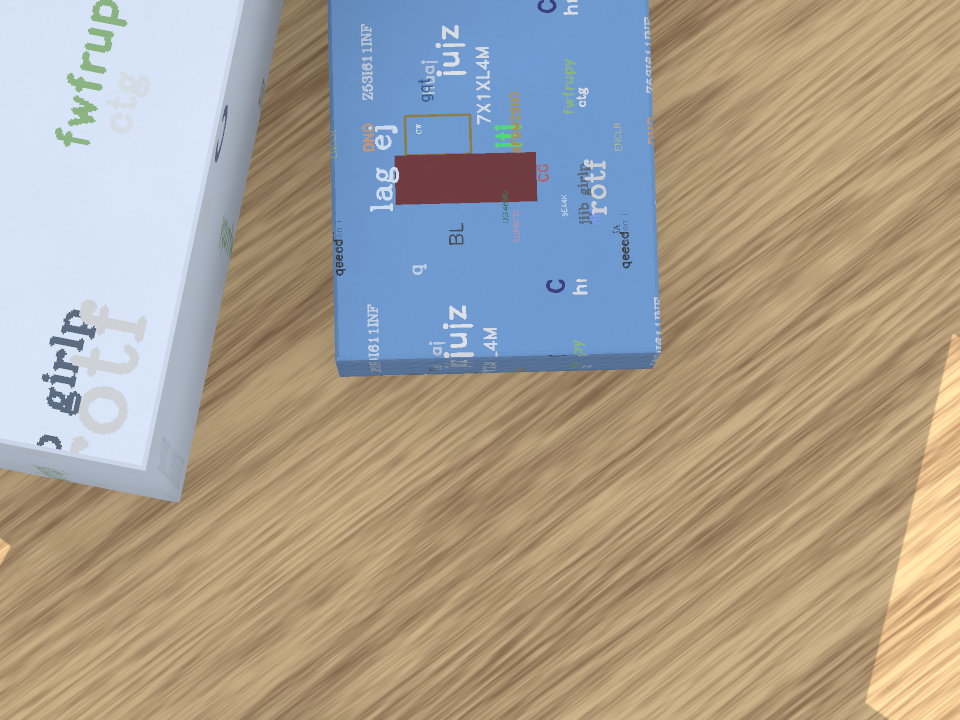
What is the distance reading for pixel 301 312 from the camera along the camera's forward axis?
62.6 centimetres

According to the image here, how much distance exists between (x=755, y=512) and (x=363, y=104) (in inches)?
4.63

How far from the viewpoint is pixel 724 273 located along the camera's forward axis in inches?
24.73

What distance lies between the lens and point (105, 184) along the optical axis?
55.7 cm

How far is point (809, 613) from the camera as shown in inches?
24.36

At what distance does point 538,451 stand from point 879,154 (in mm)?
96

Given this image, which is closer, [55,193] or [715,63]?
[55,193]

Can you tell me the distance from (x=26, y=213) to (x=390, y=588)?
0.118 metres

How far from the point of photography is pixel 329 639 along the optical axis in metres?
0.617

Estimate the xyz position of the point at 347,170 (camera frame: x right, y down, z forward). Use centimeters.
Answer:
(-2.7, -3.8, 60.2)

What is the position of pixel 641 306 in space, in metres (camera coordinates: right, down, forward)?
(0.032, -0.011, 0.599)

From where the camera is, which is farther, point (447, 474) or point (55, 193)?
point (447, 474)

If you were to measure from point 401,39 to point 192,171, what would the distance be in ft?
0.225

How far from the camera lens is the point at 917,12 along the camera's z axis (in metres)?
0.636

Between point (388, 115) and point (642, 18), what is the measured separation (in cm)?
5.5

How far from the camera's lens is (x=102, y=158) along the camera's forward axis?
21.94 inches

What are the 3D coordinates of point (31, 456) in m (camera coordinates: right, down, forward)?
(-0.086, 0.018, 0.570)

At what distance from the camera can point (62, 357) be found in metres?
0.552

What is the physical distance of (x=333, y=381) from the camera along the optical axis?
62.4 centimetres

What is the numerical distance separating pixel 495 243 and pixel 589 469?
0.179ft
